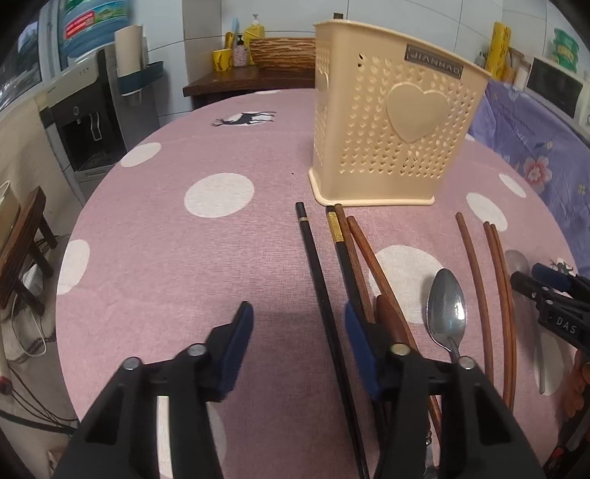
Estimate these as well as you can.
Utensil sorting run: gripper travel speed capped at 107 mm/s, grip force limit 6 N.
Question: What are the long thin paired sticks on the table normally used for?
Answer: They look like chopsticks, which are used for picking up food.

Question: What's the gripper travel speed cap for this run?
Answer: The travel speed cap is 107 mm/s.

Question: Let me know the depth of the surface at 198,380. Report lengths in m.
Answer: 0.061m

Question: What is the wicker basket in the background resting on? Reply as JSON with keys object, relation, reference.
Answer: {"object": "wicker basket", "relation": "on", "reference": "dark wooden table"}

Question: If you measured straight from the cream perforated utensil holder at 390,116 to the surface at 274,97 with a ruler, what would you get? Report lengths in m.
Answer: 0.382m

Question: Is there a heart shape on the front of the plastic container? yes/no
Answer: Yes, there is.

